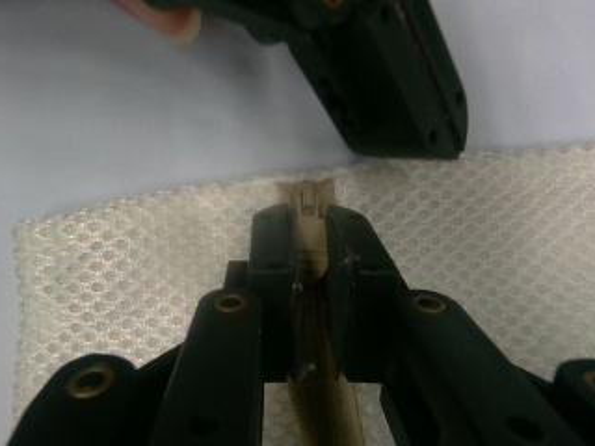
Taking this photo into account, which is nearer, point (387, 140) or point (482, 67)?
point (387, 140)

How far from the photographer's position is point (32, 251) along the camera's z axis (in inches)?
4.26

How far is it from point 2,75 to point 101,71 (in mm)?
33

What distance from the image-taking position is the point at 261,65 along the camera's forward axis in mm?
129

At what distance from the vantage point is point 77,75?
12.5 cm

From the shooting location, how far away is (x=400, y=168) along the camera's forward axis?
0.118 meters

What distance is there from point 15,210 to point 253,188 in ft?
0.237

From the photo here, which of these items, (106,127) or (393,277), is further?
(106,127)

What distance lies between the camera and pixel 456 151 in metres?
0.097

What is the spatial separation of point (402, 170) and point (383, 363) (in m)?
0.062

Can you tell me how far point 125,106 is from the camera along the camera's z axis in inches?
4.86

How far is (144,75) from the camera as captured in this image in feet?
0.414

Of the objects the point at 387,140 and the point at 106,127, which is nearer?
the point at 387,140

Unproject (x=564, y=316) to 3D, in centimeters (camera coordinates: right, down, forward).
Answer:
(6.9, 2.4, 11.0)

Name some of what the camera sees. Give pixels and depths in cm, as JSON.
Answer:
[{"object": "zipper tape", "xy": [322, 409], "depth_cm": 8.3}, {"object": "zipper slider", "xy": [309, 197], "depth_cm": 10.0}]

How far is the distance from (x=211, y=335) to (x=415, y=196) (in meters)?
0.076

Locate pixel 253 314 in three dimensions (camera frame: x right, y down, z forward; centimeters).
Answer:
(-0.7, 1.5, 6.5)

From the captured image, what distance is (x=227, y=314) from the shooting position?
0.212ft
